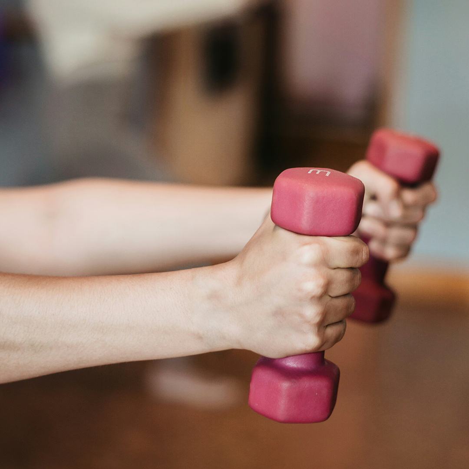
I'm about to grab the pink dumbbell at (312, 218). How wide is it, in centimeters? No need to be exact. 5 cm
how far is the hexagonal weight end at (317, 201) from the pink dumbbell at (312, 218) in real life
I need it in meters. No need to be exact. 0.01 m
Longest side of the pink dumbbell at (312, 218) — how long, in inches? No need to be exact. 7 in
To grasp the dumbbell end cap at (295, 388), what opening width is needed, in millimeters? 63 mm
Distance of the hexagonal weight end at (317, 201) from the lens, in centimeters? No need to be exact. 51 cm
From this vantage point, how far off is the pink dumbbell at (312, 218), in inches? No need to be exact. 20 in
